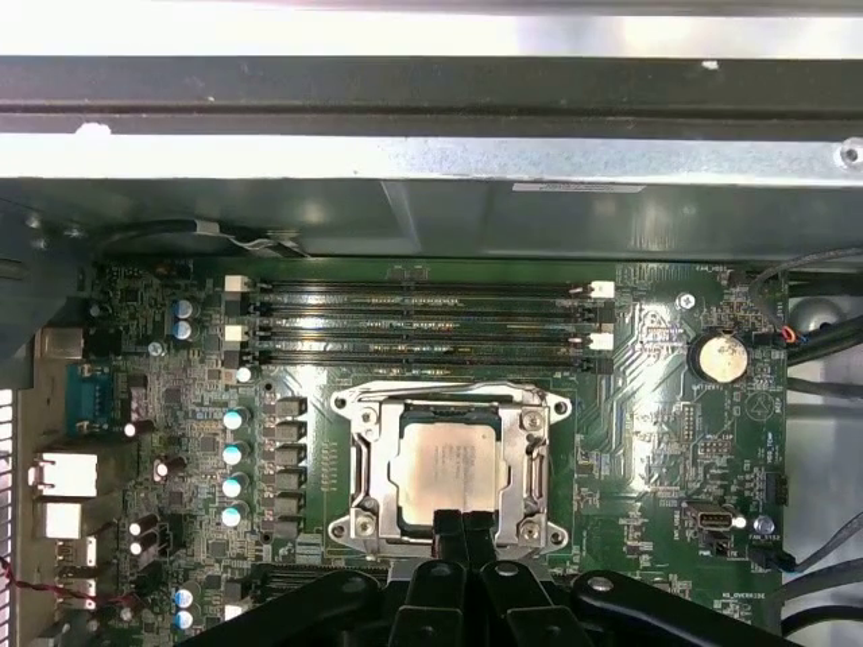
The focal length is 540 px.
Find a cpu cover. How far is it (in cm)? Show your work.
Pixel: (452, 399)
Opposite edges: (350, 469), (547, 472)
Size in the image = sqrt((547 - 350)**2 + (472 - 469)**2) = 197 px
Physical size ~ 8.2 cm
Distance from the camera = focal length * physical size / size in the image = 540 * 8.2 / 197 = 22.5 cm
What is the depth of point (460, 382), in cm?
22.8
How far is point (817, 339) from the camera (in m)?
0.233
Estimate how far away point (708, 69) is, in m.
0.079
